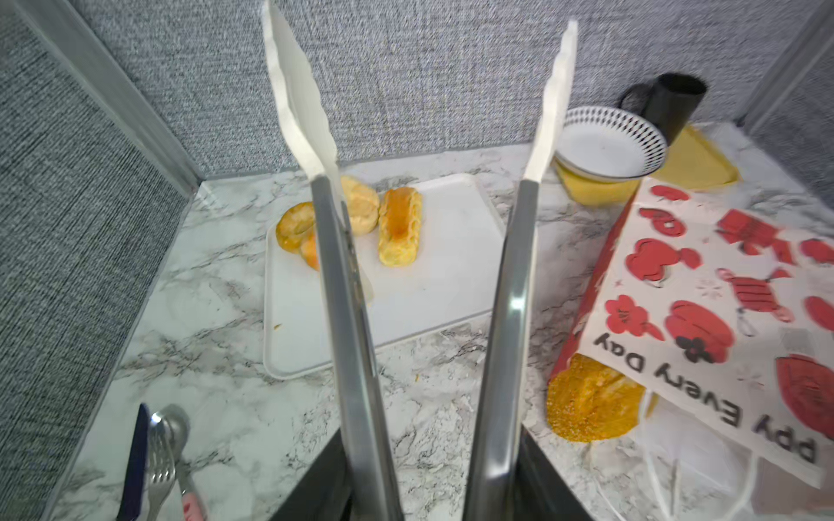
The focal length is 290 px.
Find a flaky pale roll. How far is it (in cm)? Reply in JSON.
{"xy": [401, 212], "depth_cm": 44.1}
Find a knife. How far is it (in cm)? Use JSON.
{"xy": [134, 474], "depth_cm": 31.2}
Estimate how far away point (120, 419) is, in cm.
34.4
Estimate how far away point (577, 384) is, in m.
0.30
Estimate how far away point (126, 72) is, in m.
0.47
